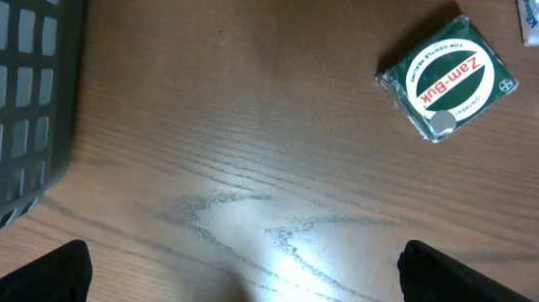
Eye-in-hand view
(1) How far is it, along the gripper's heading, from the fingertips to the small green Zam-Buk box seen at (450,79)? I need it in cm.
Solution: 14.3
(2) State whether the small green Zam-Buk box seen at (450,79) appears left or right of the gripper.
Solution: right
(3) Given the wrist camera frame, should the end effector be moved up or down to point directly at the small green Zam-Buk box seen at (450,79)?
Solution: up
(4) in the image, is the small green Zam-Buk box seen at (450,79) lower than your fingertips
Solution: no
